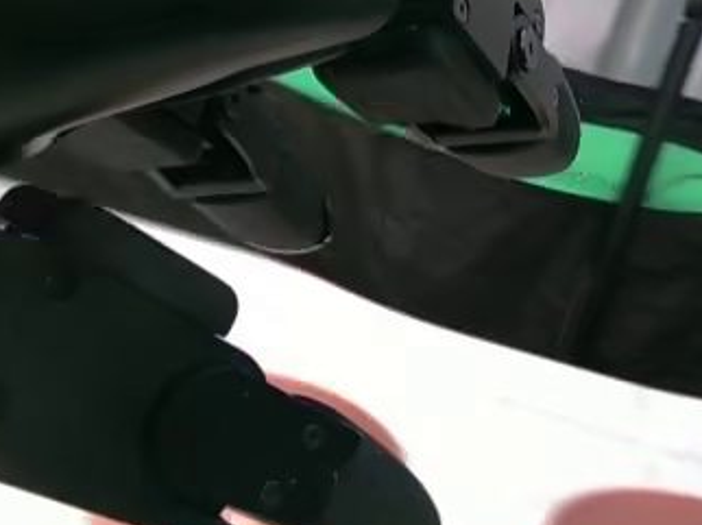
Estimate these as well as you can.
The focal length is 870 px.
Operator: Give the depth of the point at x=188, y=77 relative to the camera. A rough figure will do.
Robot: 8 cm.
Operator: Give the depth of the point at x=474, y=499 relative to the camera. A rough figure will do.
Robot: 41 cm.
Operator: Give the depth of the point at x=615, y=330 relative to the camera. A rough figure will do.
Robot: 84 cm.
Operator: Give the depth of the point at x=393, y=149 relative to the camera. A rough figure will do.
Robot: 81 cm.
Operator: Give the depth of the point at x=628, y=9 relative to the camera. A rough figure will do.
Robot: 162 cm.
